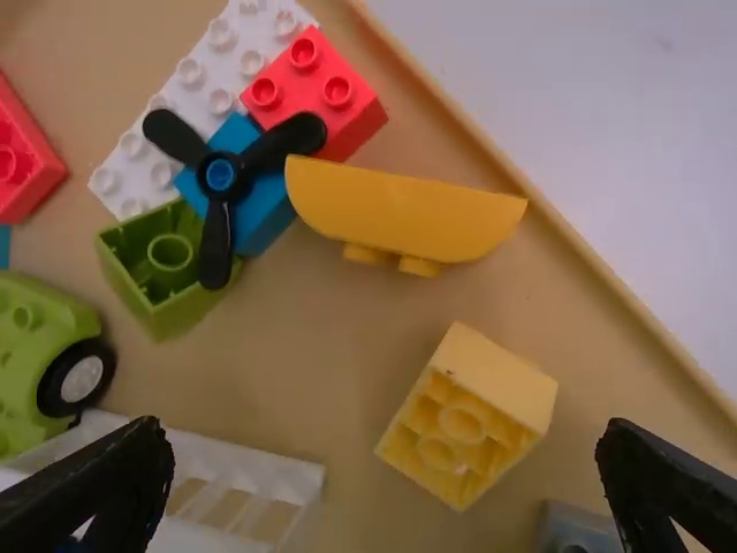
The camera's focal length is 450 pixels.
### Where's the black three-bladed propeller relative to you, gripper frame, all three ways (inches)?
1.8 inches left, then 1.6 inches up, then 2.6 inches forward

### My fingers vs the pale yellow block seen at 477,409: how far apart, left to right (inches)?
1.0 inches right

### Relative to the gripper, how far over to the left or right is the blue brick seen at 265,216 (inches)?
1.4 inches left

### Quick one: in the hand's frame, is the blue brick seen at 265,216 up or down from the tool line, and how far (inches)?
1.2 inches up

### Teleop check — nudging the hand 4 inches forward, would it still be short of the blue brick seen at 265,216?
No

### Ignoring left-right and up-down, how far ahead of the fingers along the approach axis is the pale yellow block seen at 477,409 (inches)?
0.7 inches

